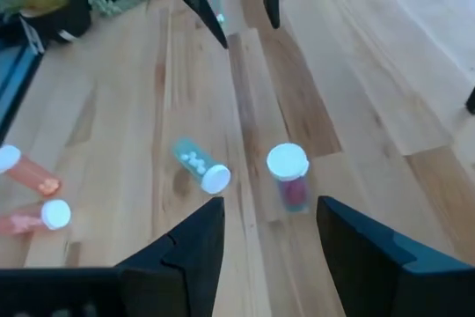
Q: Reading the photo as a north-up map, which of the pink white-capped medicine bottle at (46, 215) or the white cap at (287, 158) would you reach first when walking in from its southern edge?
A: the pink white-capped medicine bottle
Q: Hauling the white cap at (287, 158) over to the pink white-capped medicine bottle at (46, 215), which side of the white cap at (287, 158) is the leading side, left or right?
A: left
Q: Because of the pink white-capped medicine bottle at (46, 215), which side of the frame is the risky lane, right or left?
A: left
